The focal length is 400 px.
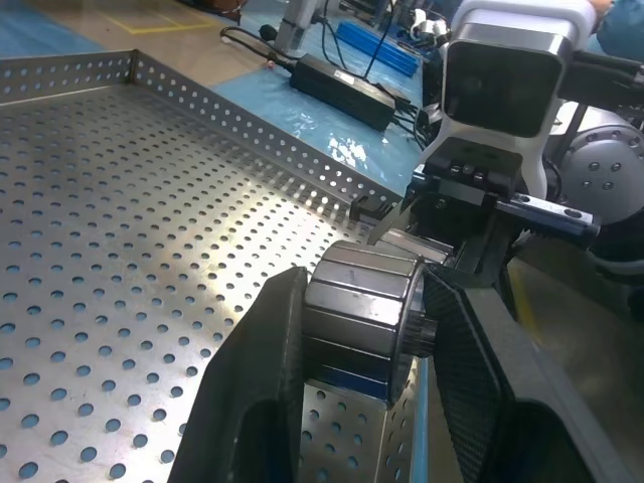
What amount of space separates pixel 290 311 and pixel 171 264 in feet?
0.713

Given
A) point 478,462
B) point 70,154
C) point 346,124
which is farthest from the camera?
point 346,124

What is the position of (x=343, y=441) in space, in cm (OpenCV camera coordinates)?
(1.2, 11.2, 22.0)

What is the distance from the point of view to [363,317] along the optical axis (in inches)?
3.15

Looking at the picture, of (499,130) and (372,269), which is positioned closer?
(372,269)

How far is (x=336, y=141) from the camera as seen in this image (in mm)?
600

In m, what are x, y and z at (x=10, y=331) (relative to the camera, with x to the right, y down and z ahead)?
(-0.155, 0.044, 0.191)

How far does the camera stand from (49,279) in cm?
21.9

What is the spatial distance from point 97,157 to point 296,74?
479mm

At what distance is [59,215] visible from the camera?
0.258 metres

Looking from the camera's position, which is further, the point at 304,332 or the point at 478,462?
the point at 304,332

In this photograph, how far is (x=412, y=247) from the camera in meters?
0.172

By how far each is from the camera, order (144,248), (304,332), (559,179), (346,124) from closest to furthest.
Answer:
1. (304,332)
2. (559,179)
3. (144,248)
4. (346,124)

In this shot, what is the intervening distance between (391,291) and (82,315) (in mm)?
198

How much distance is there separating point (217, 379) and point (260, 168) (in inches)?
15.16

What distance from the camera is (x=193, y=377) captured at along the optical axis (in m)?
0.212

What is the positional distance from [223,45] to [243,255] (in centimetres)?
59.0

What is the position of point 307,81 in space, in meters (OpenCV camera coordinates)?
(-0.028, -0.300, 0.719)

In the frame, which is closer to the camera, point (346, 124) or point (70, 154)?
point (70, 154)

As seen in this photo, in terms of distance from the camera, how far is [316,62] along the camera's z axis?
746mm

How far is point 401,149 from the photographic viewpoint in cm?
71.3

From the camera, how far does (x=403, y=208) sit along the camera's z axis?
0.185 metres

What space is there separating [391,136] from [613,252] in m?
0.547
